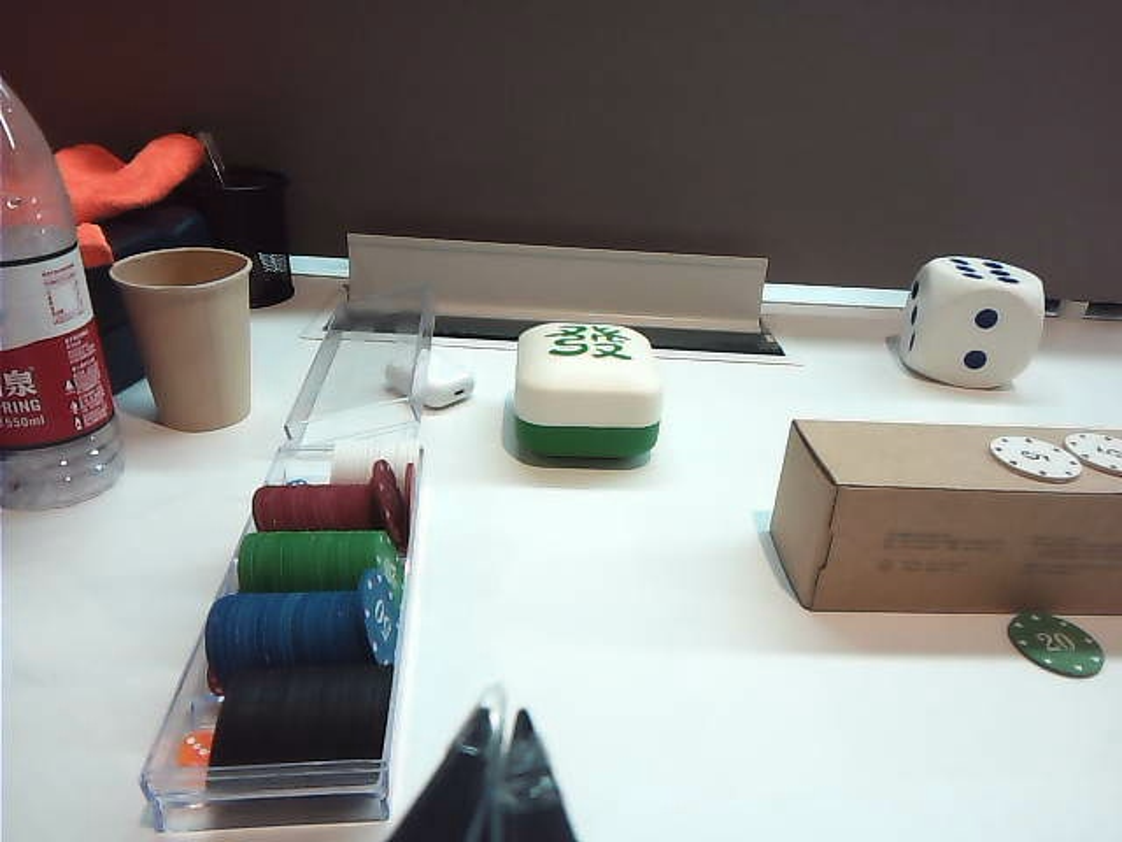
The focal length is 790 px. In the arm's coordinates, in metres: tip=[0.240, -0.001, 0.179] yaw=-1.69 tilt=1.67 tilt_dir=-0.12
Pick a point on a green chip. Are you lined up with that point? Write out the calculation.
Green chip: at (1058, 642)
Spot straight below the gripper: below the image
Error right in the image ≈ 0.227 m
Error up in the image ≈ 0.218 m
Image right, in the arm's axes = (cos(yaw), sin(yaw)) = (cos(-1.69), sin(-1.69)) = (-0.119, -0.993)
Image up, in the arm's axes = (-sin(yaw), cos(yaw)) = (0.993, -0.119)
Move = error right × image right + error up × image up = 0.227 × (-0.119, -0.993) + 0.218 × (0.993, -0.119) = (0.189, -0.251) m
New position = tip + move = (0.240, -0.001) + (0.189, -0.251) = (0.429, -0.252) m
Length of the move = √(0.189² + (-0.251)²) = 0.314 m
Lined up (within 0.02 m)? 0.314 ≥ 0.02, so no
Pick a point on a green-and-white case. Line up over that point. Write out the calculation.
Green-and-white case: at (586, 392)
Spot straight below the gripper: below the image
Error right in the image ≈ 0.015 m
Error up in the image ≈ 0.342 m
Image right, in the arm's axes = (cos(yaw), sin(yaw)) = (cos(-1.69), sin(-1.69)) = (-0.119, -0.993)
Image up, in the arm's axes = (-sin(yaw), cos(yaw)) = (0.993, -0.119)
Move = error right × image right + error up × image up = 0.015 × (-0.119, -0.993) + 0.342 × (0.993, -0.119) = (0.338, -0.056) m
New position = tip + move = (0.240, -0.001) + (0.338, -0.056) = (0.578, -0.057) m
Length of the move = √(0.338² + (-0.056)²) = 0.343 m
Already lined up (within 0.02 m)? 0.343 ≥ 0.02, so no
